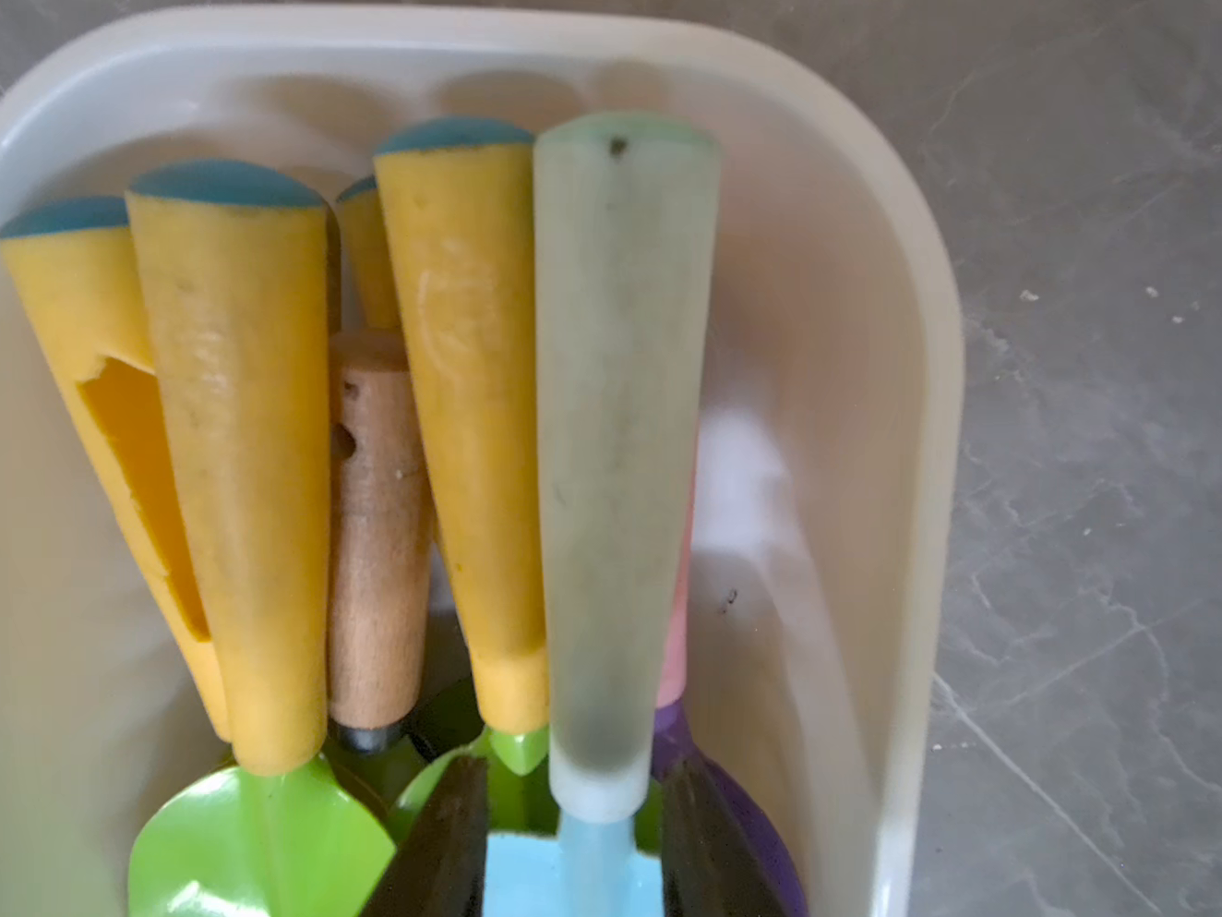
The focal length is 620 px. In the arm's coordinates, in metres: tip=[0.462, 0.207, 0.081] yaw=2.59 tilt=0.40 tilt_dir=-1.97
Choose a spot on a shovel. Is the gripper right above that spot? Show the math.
Shovel: at (263, 853)
Where the gripper would land: (567, 755)
Offset right in the picture ≈ -0.067 m
Offset up in the picture ≈ -0.036 m
Picture right, in the arm's axes = (cos(yaw), sin(yaw)) = (cos(2.59), sin(2.59)) = (-0.852, 0.524)
Picture up, in the arm's axes = (-sin(yaw), cos(yaw)) = (-0.524, -0.852)
Move = offset right × picture right + offset up × picture up = -0.067 × (-0.852, 0.524) + (-0.036) × (-0.524, -0.852) = (0.076, -0.004) m
Target = tip + move = (0.462, 0.207) + (0.076, -0.004) = (0.538, 0.203) m
Length of the move = √(0.076² + (-0.004)²) = 0.076 m
Lined up (within 0.02 m)? 0.076 ≥ 0.02, so no
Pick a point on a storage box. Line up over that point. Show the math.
Storage box: at (66, 722)
Where the gripper would land: (567, 755)
Offset right in the picture ≈ -0.103 m
Offset up in the picture ≈ -0.006 m (as if seen from straight overhead; perspective puts the point's pixel above the landing spot)
Picture right, in the arm's axes = (cos(yaw), sin(yaw)) = (cos(2.59), sin(2.59)) = (-0.852, 0.524)
Picture up, in the arm's axes = (-sin(yaw), cos(yaw)) = (-0.524, -0.852)
Move = offset right × picture right + offset up × picture up = -0.103 × (-0.852, 0.524) + (-0.006) × (-0.524, -0.852) = (0.091, -0.049) m
Target = tip + move = (0.462, 0.207) + (0.091, -0.049) = (0.553, 0.158) m
Length of the move = √(0.091² + (-0.049)²) = 0.103 m
Already lined up (within 0.02 m)? 0.103 ≥ 0.02, so no
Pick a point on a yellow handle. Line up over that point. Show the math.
Yellow handle: at (226, 226)
Where the gripper would land: (567, 755)
Offset right in the picture ≈ -0.045 m
Offset up in the picture ≈ 0.078 m
Picture right, in the arm's axes = (cos(yaw), sin(yaw)) = (cos(2.59), sin(2.59)) = (-0.852, 0.524)
Picture up, in the arm's axes = (-sin(yaw), cos(yaw)) = (-0.524, -0.852)
Move = offset right × picture right + offset up × picture up = -0.045 × (-0.852, 0.524) + 0.078 × (-0.524, -0.852) = (-0.003, -0.090) m
Target = tip + move = (0.462, 0.207) + (-0.003, -0.090) = (0.459, 0.117) m
Length of the move = √((-0.003)² + (-0.090)²) = 0.090 m
Already lined up (within 0.02 m)? 0.090 ≥ 0.02, so no
